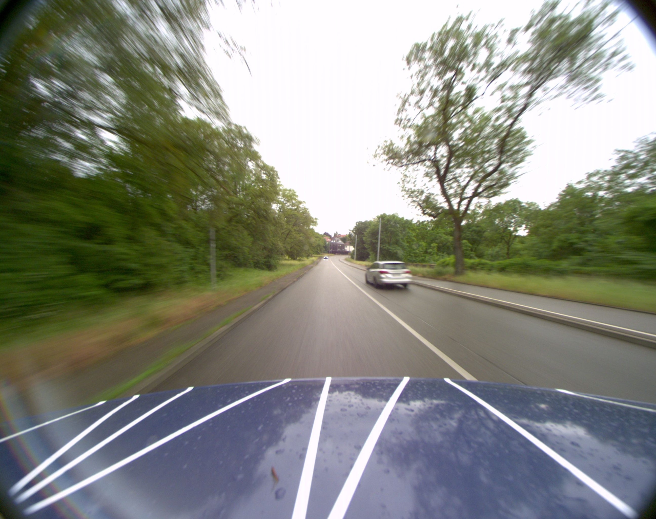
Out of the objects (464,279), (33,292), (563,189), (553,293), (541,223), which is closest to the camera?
(33,292)

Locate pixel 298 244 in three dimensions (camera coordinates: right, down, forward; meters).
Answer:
(-4.79, -2.69, 36.11)

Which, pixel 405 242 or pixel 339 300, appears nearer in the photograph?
pixel 339 300

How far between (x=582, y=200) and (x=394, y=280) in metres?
29.5

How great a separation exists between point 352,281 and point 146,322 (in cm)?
1353

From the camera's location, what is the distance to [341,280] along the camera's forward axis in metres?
17.8

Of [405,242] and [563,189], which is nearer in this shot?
[563,189]

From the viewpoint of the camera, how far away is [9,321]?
14.1ft

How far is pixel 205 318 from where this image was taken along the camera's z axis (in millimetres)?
6111

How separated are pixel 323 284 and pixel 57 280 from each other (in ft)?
38.3

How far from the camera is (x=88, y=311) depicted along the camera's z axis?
5.55 m

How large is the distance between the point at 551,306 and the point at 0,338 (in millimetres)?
13200

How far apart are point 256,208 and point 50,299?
9738 millimetres

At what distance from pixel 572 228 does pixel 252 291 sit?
32.0 meters

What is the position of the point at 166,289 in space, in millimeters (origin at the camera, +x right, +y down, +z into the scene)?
(-5992, 1013, 8502)

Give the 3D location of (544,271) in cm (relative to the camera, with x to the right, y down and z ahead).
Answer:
(1314, 54, 1405)

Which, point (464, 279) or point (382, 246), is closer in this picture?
point (464, 279)

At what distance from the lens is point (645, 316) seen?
598 centimetres

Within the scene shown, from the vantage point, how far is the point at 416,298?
390 inches

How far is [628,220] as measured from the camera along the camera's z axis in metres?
13.5

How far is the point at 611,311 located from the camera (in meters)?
6.60

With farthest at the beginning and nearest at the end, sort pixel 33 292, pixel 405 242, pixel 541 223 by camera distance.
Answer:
pixel 405 242, pixel 541 223, pixel 33 292

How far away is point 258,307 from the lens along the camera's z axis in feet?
25.4
